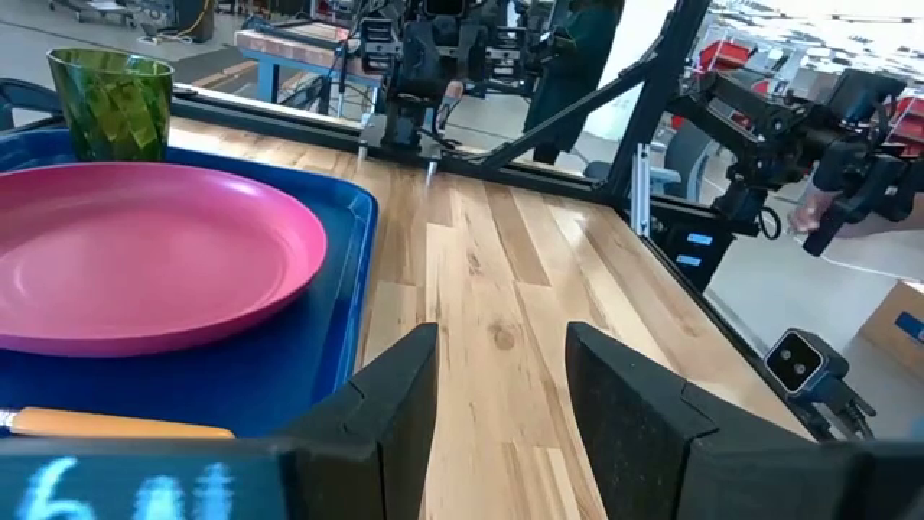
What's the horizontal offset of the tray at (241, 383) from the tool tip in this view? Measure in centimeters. Approximately 14.7 centimeters left.
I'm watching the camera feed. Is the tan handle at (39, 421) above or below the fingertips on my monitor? The tan handle at (39, 421) appears below the fingertips in the photo.
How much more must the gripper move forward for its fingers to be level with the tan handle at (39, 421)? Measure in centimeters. 8.4 centimeters along the approach axis.
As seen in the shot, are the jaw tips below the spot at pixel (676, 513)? No.
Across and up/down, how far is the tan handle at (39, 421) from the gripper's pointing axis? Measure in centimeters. The gripper should go 21.3 centimeters left and 9.0 centimeters down.
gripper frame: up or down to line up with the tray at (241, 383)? For pointing at the tray at (241, 383), the required vertical shift in the tool frame is down.
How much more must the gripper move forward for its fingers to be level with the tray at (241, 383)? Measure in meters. 0.144 meters ahead.
